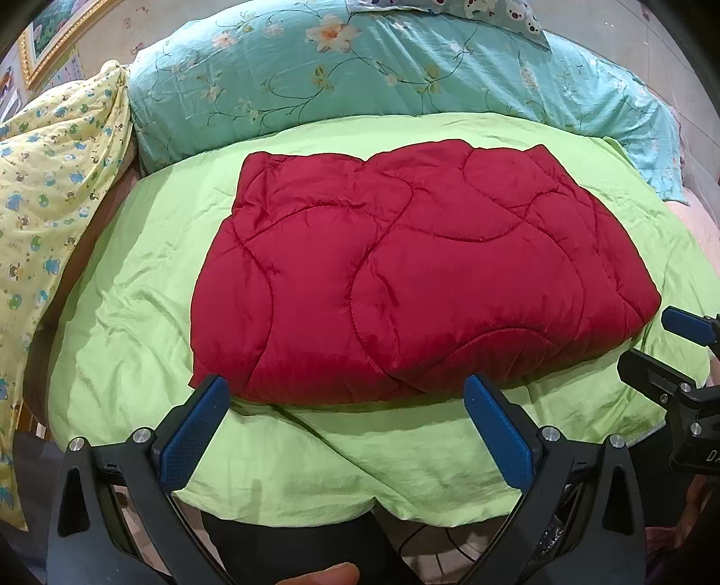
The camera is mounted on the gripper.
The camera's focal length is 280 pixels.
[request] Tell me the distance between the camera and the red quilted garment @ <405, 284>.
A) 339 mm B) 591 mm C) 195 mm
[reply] C)
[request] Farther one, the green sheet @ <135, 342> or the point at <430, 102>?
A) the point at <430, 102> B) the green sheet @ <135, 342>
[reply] A)
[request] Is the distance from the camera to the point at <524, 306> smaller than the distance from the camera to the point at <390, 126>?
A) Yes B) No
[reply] A)
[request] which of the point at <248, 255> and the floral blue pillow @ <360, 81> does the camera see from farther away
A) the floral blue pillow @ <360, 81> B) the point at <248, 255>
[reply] A)
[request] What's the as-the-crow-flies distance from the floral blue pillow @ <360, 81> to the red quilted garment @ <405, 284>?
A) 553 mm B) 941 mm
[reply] A)
